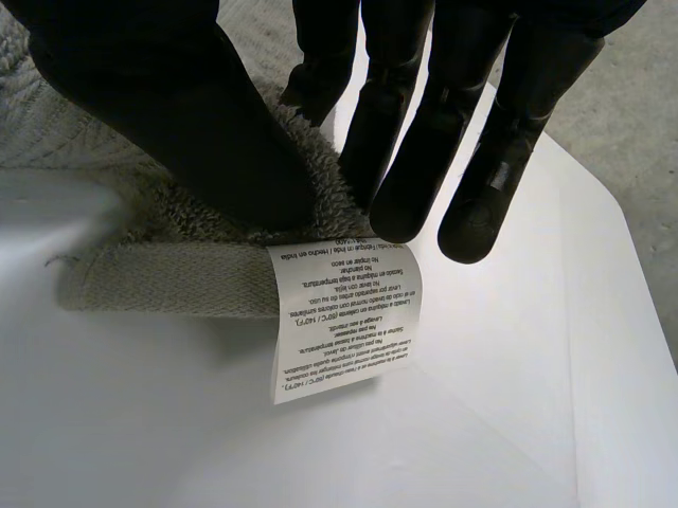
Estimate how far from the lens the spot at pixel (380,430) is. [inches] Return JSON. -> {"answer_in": 5.3}
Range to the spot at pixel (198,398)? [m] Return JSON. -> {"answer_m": 0.110}
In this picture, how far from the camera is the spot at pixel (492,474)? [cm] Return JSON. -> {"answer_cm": 15.1}
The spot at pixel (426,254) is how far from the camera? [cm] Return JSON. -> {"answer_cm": 21.2}
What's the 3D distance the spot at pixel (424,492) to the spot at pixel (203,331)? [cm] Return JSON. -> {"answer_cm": 8.6}
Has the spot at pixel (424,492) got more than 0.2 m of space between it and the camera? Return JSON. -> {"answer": false}
